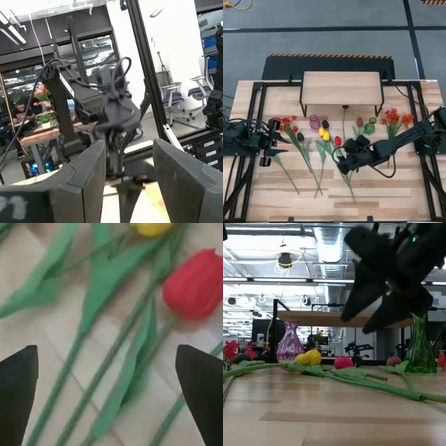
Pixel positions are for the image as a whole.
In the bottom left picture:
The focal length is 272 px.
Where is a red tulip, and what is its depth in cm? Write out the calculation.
Position in the image: (197, 283)
Opposite edges: (175, 313), (222, 255)
Span in the image = √((222 - 175)² + (313 - 255)²) = 75 px
True span ≈ 4.5 cm
Distance = focal length × true span / span in the image = 272 × 4.5 / 75 = 16.3 cm
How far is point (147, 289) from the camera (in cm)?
19.5
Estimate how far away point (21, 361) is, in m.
0.088
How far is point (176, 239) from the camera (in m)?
0.202
